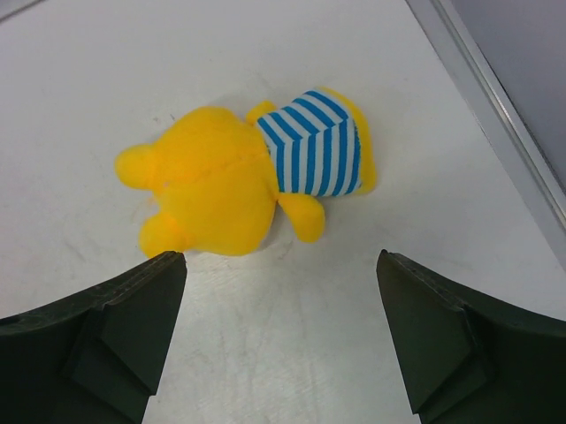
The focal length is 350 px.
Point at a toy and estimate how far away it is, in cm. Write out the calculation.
Position in the image: (218, 171)
Opposite edges: (151, 192), (371, 157)
Size in pixels = sqrt((371 - 151)^2 + (192 - 157)^2) = 223 px
Physical size ≈ 17.4 cm
Distance = focal length * physical size / size in pixels = 350 * 17.4 / 223 = 27.3 cm
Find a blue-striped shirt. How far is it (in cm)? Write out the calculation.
Position in the image: (311, 139)
Opposite edges: (297, 98), (331, 195)
Size in pixels = sqrt((331 - 297)^2 + (195 - 98)^2) = 103 px
Physical size ≈ 8.1 cm
Distance = focal length * physical size / size in pixels = 350 * 8.1 / 103 = 27.5 cm
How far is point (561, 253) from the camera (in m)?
0.33
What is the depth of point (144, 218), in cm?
33.0
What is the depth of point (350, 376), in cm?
31.5
